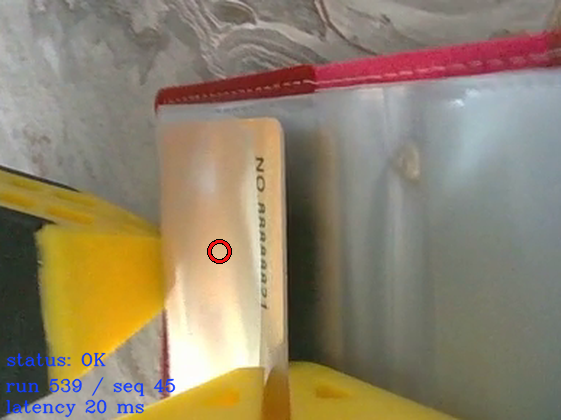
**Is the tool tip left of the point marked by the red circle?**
no

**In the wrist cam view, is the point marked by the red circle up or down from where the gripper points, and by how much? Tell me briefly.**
1.2 centimetres up.

